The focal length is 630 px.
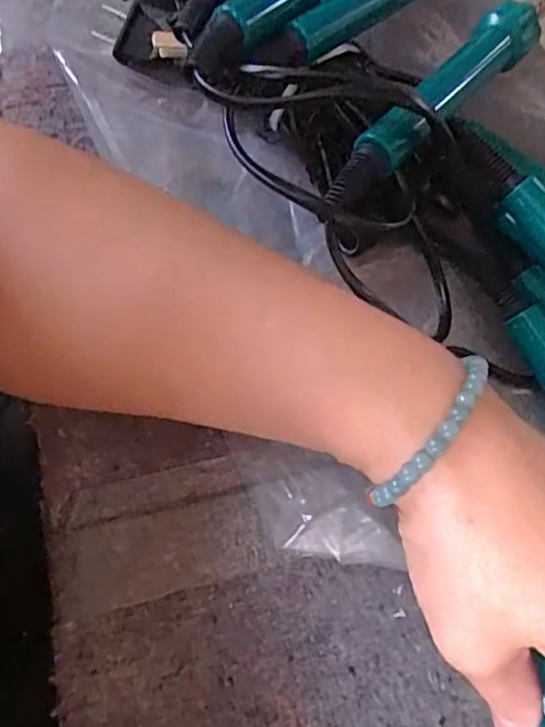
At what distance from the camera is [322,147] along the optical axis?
25.5cm

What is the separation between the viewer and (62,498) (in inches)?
9.82

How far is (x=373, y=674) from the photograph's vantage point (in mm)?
230

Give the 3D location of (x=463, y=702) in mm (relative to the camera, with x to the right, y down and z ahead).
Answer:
(67, 119, 227)

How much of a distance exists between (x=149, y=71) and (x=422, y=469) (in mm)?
219

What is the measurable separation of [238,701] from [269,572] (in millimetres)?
43

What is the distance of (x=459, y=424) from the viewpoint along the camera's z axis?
17.6cm

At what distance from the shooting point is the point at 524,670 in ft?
0.64

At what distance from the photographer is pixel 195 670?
23.1 centimetres

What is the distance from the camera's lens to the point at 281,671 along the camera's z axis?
0.23 meters

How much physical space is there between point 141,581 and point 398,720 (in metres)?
0.10

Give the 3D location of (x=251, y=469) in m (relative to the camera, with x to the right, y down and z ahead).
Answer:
(-0.008, 0.041, 0.248)

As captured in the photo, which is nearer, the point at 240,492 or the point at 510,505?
the point at 510,505

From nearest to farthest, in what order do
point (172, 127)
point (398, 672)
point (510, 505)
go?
1. point (510, 505)
2. point (398, 672)
3. point (172, 127)

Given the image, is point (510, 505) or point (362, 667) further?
point (362, 667)

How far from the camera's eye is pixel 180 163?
0.28 metres

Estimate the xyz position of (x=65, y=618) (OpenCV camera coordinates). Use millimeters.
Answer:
(-73, 91, 237)

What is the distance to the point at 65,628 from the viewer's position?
236 mm

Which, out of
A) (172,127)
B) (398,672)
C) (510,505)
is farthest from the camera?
(172,127)

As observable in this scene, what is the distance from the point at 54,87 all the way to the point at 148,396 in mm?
175

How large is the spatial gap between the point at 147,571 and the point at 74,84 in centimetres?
21.3

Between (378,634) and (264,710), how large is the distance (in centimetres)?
4.7

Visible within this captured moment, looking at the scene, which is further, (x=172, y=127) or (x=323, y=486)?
(x=172, y=127)
